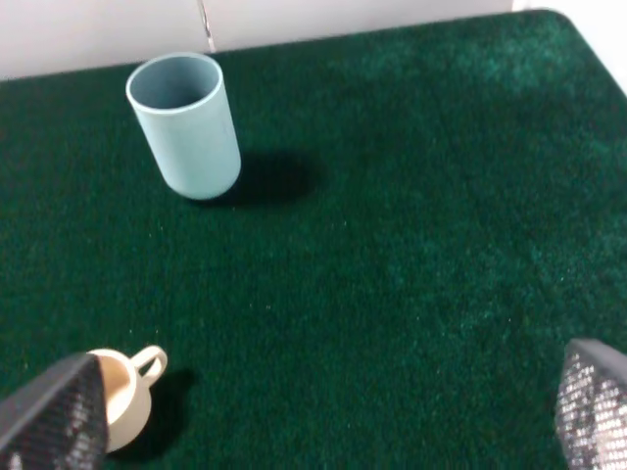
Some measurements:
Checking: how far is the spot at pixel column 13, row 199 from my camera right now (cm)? About 52.6 cm.
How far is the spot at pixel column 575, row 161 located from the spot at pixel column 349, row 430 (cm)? About 30.6 cm.
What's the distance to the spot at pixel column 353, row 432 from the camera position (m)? About 0.380 m.
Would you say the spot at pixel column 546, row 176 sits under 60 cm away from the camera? Yes.
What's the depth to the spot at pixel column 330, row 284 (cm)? About 45.0 cm.
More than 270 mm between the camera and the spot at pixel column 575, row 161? Yes.
